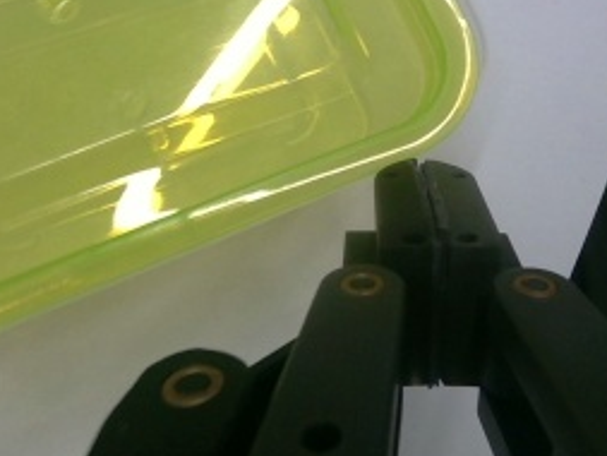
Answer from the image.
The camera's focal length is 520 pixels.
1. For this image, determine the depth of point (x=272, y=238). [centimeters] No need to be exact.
The z-distance from the camera to point (x=272, y=238) is 15 centimeters.
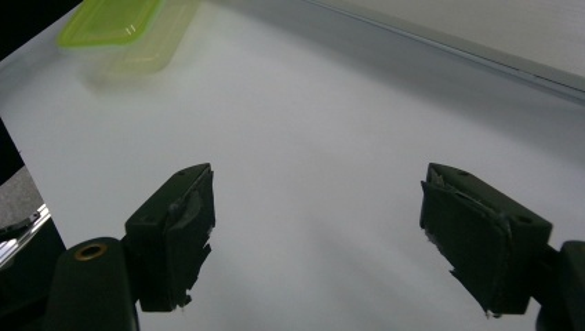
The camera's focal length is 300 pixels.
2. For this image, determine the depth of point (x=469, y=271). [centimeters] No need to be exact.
The z-distance from the camera to point (x=469, y=271) is 8 centimeters.
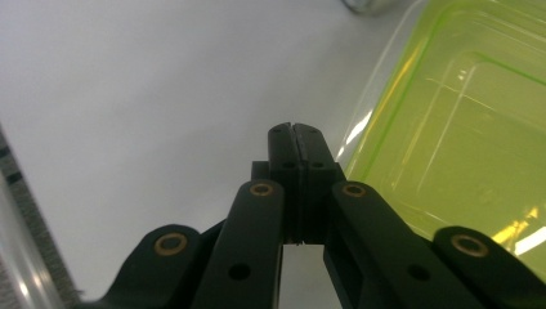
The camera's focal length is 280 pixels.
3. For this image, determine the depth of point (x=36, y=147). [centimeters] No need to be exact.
The z-distance from the camera to point (x=36, y=147) is 14 centimeters.
